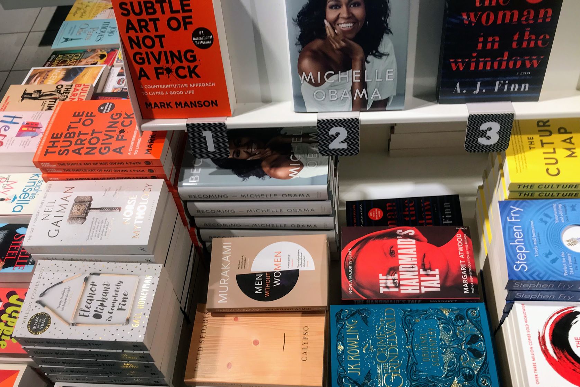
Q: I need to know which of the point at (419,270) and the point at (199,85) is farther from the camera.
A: point at (419,270)
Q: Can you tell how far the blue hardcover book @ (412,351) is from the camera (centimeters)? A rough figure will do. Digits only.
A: 88
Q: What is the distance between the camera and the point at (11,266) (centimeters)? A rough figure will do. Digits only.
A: 100
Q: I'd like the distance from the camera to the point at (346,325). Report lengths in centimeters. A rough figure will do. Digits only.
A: 91
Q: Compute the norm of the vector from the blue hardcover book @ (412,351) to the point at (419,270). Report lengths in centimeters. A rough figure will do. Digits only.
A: 12
